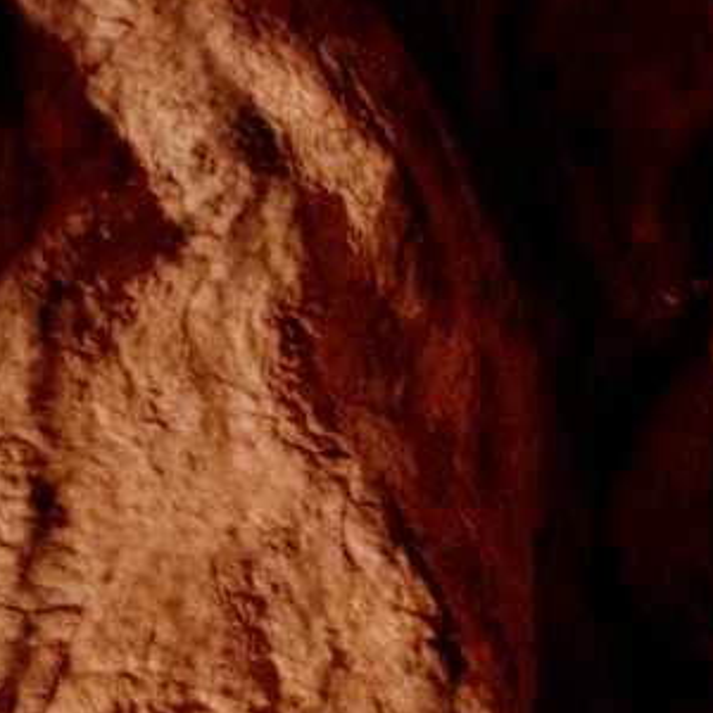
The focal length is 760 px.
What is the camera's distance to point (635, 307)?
4.38m

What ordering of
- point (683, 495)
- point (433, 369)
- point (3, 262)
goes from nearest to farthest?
point (3, 262)
point (433, 369)
point (683, 495)

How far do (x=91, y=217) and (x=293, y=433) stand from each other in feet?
2.94

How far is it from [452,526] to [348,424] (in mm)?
504

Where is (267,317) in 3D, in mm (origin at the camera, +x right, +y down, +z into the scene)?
(-294, -110, 2496)

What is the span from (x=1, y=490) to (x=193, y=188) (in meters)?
1.16

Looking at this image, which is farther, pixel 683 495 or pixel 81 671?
pixel 683 495

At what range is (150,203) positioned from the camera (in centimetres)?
248

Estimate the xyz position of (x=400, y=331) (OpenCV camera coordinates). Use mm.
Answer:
(151, -70, 2783)

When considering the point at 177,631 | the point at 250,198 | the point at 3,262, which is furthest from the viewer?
the point at 250,198

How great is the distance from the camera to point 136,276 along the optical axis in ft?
7.73

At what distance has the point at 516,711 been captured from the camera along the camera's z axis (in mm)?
2185

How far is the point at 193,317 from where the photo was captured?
238 cm

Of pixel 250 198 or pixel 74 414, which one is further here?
pixel 250 198

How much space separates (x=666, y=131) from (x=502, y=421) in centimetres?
249

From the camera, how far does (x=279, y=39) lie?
3.03m

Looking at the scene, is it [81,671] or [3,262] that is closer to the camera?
[81,671]

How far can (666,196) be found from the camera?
461 cm

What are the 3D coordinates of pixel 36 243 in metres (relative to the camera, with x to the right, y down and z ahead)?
(-0.94, -0.31, 2.26)

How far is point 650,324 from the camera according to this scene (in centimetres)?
437

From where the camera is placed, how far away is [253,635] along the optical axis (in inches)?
77.1

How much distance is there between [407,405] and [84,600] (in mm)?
1327

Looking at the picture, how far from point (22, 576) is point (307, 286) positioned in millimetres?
1287
